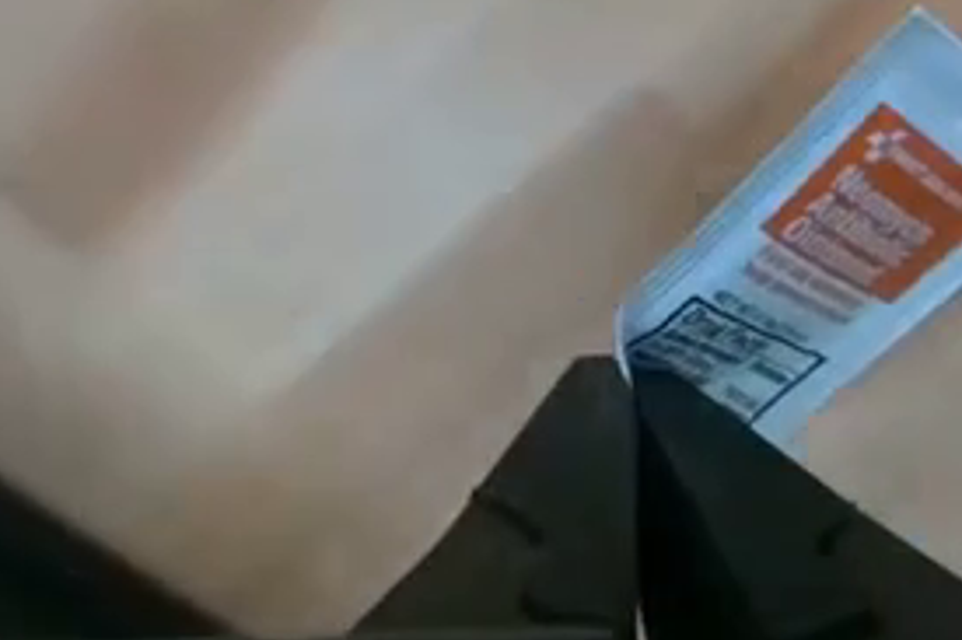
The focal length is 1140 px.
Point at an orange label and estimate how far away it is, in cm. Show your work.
Location: (890, 204)
Endpoints: (826, 271), (942, 155)
Span in pixels = √((942 − 826)² + (271 − 155)²) = 164 px
Real span ≈ 1.6 cm
Depth = focal length × real span ÷ span in pixels = 1140 × 1.6 ÷ 164 = 11.1 cm
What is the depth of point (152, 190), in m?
0.148
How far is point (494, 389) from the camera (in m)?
0.158
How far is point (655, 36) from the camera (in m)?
0.124
